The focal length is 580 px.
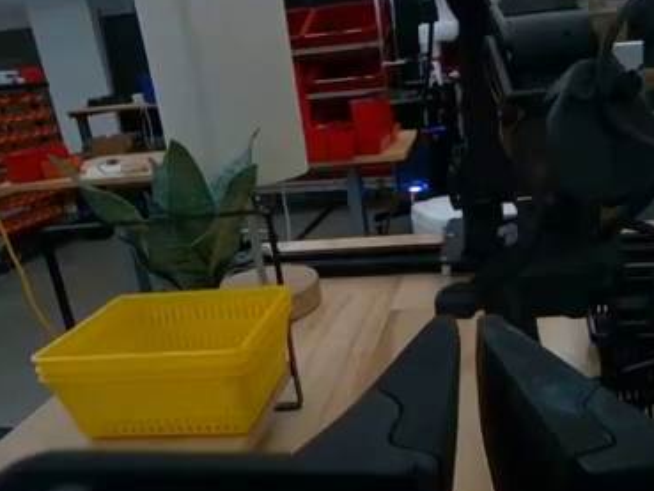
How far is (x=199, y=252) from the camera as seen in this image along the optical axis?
0.528 m

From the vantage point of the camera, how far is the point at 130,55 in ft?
16.642

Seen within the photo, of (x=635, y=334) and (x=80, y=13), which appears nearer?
(x=635, y=334)

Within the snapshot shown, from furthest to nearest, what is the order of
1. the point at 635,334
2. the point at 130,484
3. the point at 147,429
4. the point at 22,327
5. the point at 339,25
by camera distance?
1. the point at 339,25
2. the point at 22,327
3. the point at 147,429
4. the point at 635,334
5. the point at 130,484

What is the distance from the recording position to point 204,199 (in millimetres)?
521

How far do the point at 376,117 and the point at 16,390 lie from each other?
1.836 metres

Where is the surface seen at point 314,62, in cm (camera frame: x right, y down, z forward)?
(-8.0, -135.8, 434.0)

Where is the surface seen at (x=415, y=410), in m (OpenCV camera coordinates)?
(0.010, 0.019, 0.067)

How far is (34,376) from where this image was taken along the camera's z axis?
265.0 cm

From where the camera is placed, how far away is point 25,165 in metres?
3.235

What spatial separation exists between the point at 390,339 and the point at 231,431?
253mm

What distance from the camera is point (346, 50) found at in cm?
418.6

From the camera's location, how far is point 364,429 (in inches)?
2.48

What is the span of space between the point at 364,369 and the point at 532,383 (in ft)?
1.698

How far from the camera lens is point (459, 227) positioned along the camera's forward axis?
833 millimetres

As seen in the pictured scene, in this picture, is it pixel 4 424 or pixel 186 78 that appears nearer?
pixel 186 78

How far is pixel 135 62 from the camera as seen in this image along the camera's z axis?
5082mm

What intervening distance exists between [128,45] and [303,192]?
1906 mm

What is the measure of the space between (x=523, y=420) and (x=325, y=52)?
4414mm

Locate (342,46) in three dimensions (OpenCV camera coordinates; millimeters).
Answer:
(124, -1434, 4182)

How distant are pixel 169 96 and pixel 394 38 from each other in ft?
12.458

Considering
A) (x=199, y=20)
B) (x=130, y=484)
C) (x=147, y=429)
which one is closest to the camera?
(x=130, y=484)

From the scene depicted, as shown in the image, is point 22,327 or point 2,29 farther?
point 2,29
